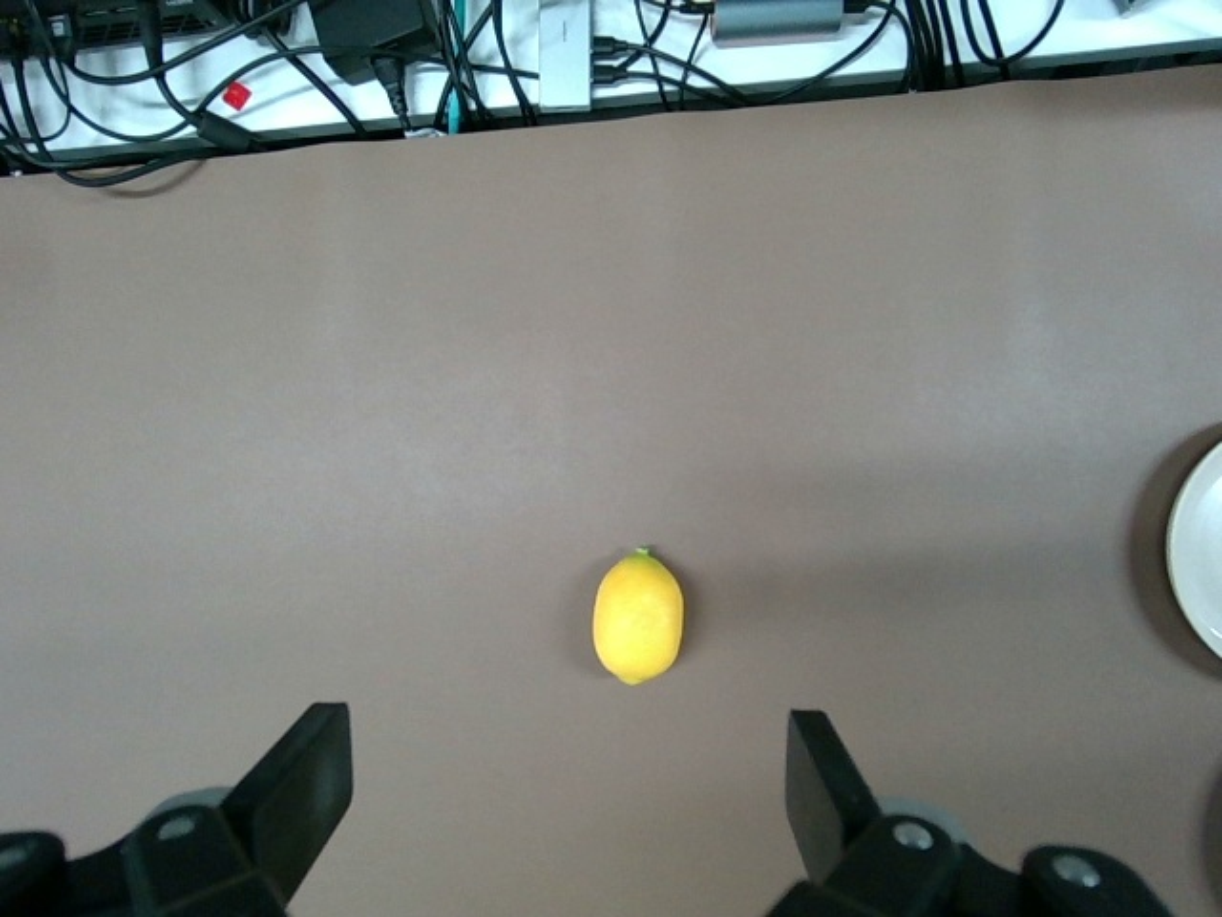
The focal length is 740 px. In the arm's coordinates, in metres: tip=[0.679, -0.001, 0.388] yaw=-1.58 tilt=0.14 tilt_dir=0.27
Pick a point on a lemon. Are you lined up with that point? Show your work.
Lemon: pixel (638, 602)
Where the gripper would land: (622, 579)
Error right in the image ≈ 0.011 m
Error up in the image ≈ -0.014 m
Image right, in the arm's axes = (cos(yaw), sin(yaw)) = (cos(-1.58), sin(-1.58)) = (-0.009, -1.000)
Image up, in the arm's axes = (-sin(yaw), cos(yaw)) = (1.000, -0.009)
Move = error right · image right + error up · image up = 0.011 · (-0.009, -1.000) + (-0.014) · (1.000, -0.009) = (-0.014, -0.011) m
Target = tip + move = (0.679, -0.001) + (-0.014, -0.011) = (0.665, -0.012) m
Length of the move = √((-0.014)² + (-0.011)²) = 0.018 m
Lined up (within 0.02 m)? 0.018 < 0.02, so yes
